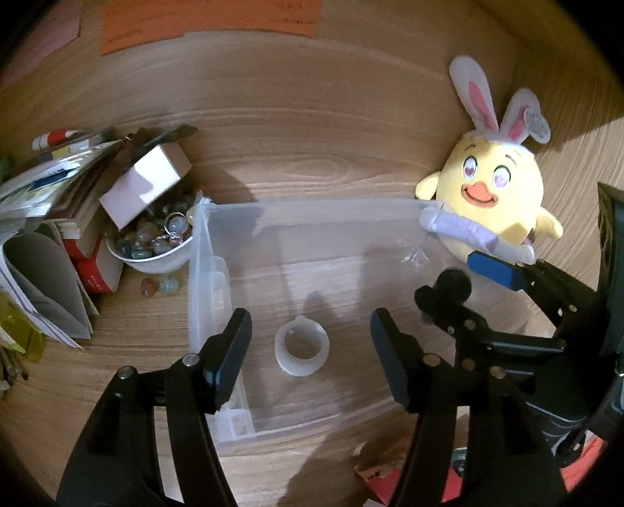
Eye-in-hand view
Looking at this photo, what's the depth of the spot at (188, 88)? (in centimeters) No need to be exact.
roughly 16 cm
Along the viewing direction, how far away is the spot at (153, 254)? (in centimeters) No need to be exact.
roughly 16 cm
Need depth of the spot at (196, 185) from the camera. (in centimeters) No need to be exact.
roughly 21 cm
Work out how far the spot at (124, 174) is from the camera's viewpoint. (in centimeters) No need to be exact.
roughly 13 cm
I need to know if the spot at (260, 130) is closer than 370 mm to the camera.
yep
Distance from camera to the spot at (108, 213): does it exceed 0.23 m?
nope
